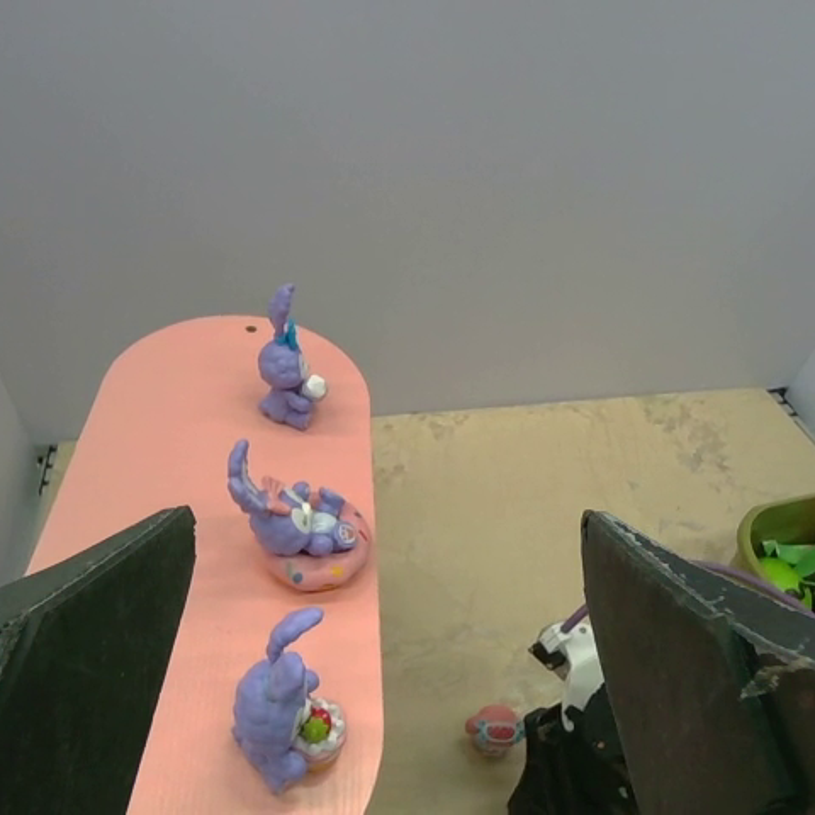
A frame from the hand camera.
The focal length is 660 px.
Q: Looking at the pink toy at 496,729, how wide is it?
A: around 4.9 centimeters
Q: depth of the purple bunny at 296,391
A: around 42.5 centimeters
